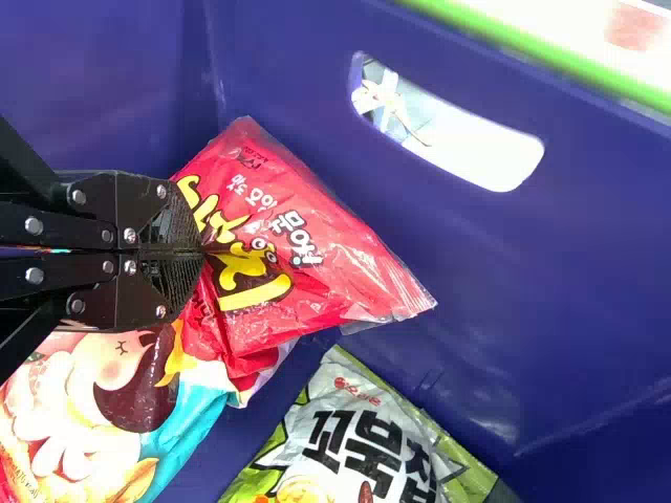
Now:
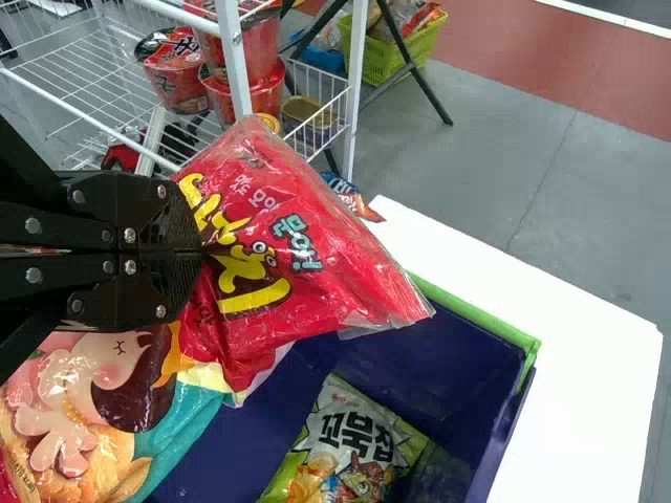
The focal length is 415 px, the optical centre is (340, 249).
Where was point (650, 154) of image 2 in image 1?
out of view
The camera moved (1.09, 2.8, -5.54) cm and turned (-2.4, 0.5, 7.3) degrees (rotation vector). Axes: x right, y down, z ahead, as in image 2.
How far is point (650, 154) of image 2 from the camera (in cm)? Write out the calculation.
Same point in image 1: out of view, so can't triangulate
Depth by eye: about 169.5 cm
